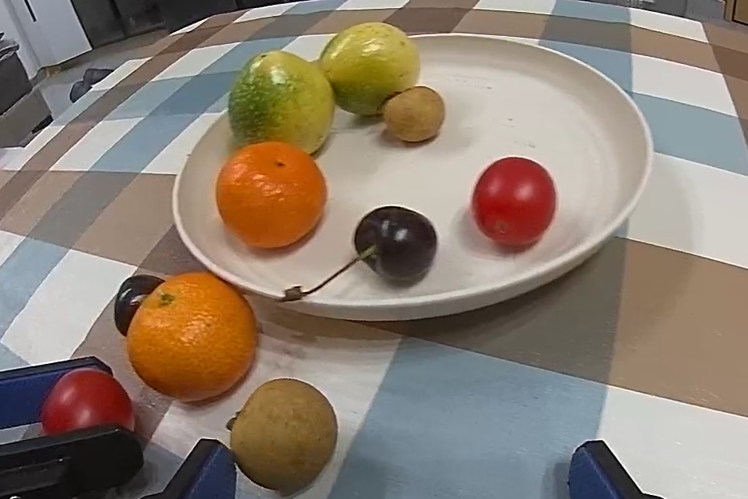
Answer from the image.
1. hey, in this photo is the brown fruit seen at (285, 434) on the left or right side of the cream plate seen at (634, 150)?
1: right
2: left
2
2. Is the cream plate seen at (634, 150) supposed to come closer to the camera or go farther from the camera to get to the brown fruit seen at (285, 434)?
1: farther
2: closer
2
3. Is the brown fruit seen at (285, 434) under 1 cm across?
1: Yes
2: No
2
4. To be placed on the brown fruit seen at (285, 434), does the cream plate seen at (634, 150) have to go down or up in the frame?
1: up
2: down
2
